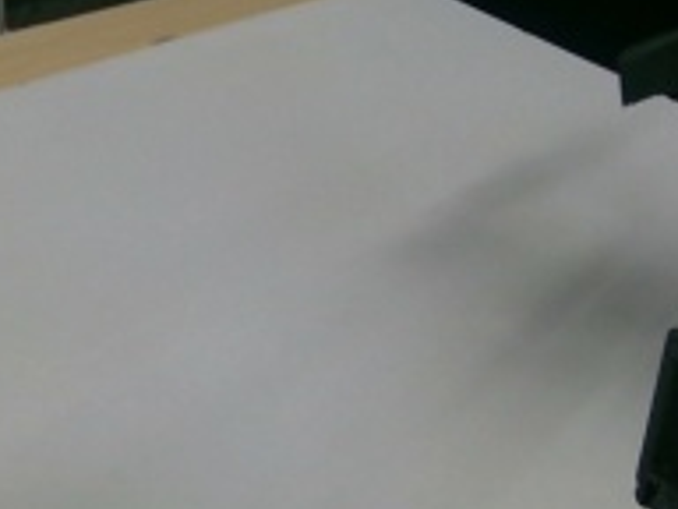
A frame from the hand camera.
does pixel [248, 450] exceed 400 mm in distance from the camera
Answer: nope
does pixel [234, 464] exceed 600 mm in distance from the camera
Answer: nope
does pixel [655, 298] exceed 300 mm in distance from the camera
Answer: yep
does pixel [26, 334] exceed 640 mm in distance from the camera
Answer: nope
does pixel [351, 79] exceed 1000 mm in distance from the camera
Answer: nope
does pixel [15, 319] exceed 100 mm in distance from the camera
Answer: yep
